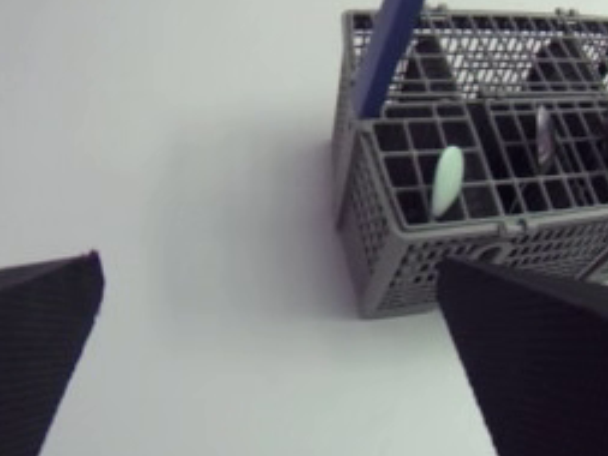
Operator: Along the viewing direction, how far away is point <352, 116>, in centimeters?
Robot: Depth: 26.6 cm.
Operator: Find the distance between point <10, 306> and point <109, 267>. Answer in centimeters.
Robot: Roughly 28.0 cm.
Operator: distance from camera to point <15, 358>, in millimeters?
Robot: The camera is 73 mm from point <15, 358>.
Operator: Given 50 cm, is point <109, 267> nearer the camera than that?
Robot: yes
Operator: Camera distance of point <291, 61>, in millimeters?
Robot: I'd estimate 435 mm.
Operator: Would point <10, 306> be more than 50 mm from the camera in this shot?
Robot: yes
